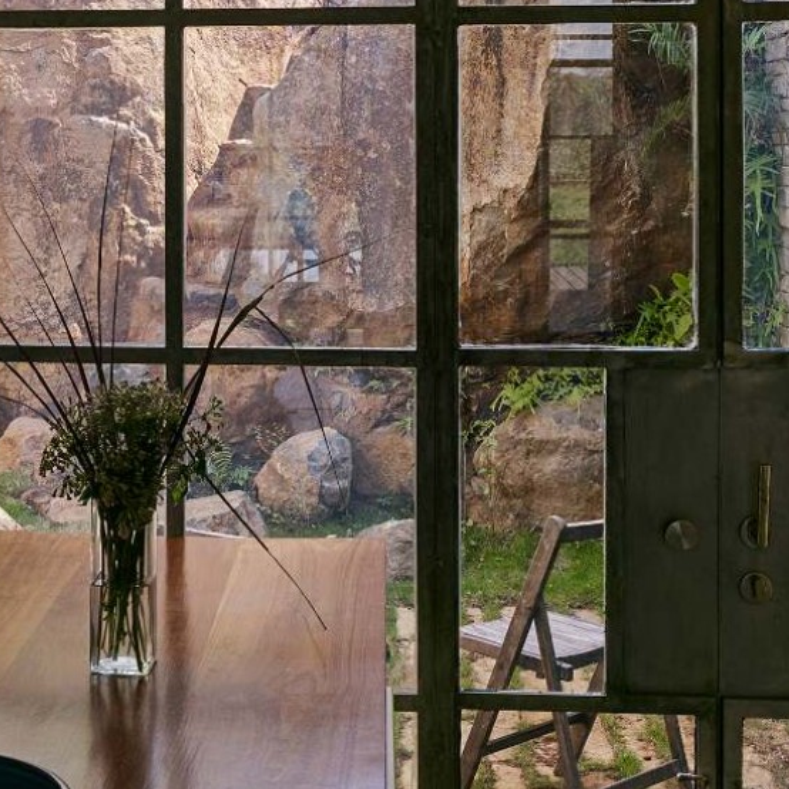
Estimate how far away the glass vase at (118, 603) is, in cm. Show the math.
Edges: (122, 526), (122, 678)
True size ≈ 20.5 cm
Size in the image = 678 − 526 = 152 px
Focal length ≈ 1750 px
Distance from the camera = focal length × true size / size in the image = 1750 × 20.5 / 152 = 236.0 cm
